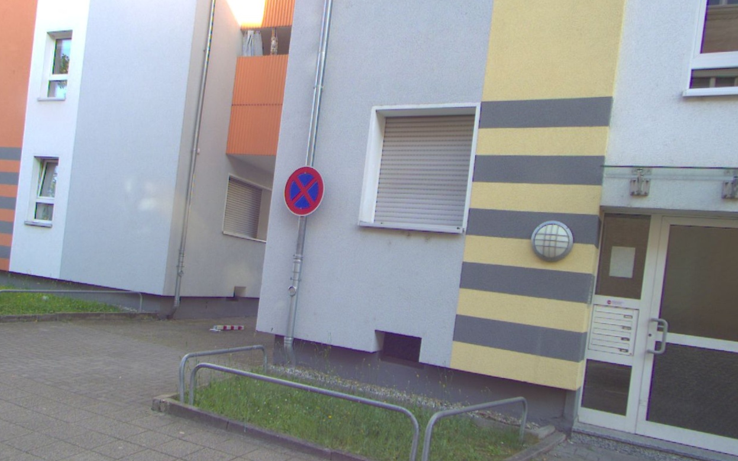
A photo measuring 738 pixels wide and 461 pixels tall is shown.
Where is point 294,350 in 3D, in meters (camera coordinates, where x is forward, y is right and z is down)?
(7.24, -0.95, 1.45)

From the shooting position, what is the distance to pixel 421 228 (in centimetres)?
701

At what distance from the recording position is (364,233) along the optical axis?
22.8ft

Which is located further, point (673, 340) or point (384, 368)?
point (384, 368)

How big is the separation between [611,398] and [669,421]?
528 millimetres

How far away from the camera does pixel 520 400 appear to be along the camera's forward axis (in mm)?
6154

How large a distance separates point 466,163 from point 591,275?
1828mm

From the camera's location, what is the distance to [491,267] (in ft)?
20.7

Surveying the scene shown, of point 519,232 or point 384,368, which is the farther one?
point 384,368

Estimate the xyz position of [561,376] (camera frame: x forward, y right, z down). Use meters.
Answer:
(5.89, 1.89, 1.40)

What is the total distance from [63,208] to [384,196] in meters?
8.82

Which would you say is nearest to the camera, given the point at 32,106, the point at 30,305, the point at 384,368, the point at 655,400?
the point at 655,400

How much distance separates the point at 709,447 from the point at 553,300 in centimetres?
191

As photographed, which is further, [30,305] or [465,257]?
[30,305]

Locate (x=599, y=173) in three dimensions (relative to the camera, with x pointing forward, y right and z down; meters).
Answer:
(6.00, 2.21, -0.51)

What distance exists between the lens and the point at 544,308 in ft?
19.9

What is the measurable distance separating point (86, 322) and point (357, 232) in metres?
5.83

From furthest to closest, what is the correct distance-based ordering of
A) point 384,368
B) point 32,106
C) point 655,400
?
point 32,106
point 384,368
point 655,400

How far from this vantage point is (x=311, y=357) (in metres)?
7.22

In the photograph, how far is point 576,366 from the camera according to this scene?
19.2 feet

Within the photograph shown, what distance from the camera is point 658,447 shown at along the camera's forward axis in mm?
5587

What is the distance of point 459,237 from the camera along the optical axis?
6.49 m

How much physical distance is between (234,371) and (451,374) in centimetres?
274
